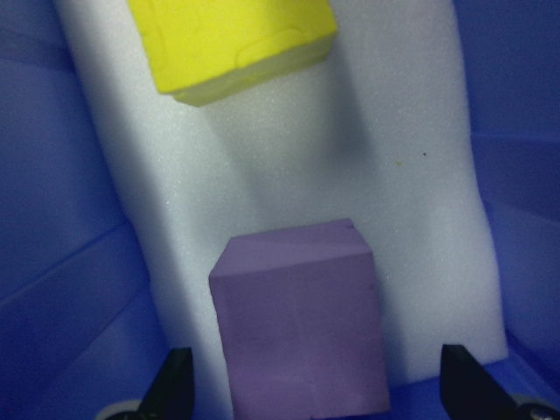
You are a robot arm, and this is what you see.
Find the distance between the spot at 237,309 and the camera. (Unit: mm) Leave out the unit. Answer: 147
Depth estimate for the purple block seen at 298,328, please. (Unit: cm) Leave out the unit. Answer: 14.8
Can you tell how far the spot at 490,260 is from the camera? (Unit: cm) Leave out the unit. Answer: 20.4
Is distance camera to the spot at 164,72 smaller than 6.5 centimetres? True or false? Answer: False.
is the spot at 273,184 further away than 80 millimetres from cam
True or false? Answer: True.
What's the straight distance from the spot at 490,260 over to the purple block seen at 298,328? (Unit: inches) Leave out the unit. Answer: 4.5
